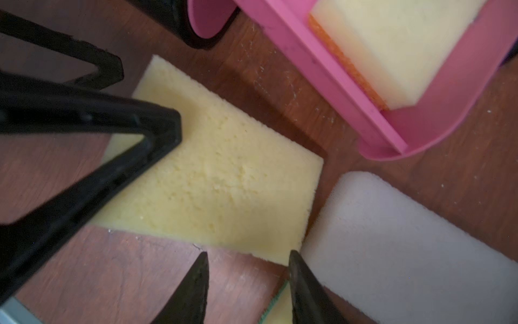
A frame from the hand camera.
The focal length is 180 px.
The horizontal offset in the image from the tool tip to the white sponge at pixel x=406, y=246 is 9 cm right.
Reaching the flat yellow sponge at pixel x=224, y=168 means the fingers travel 1 cm left, 4 cm up and 2 cm forward.
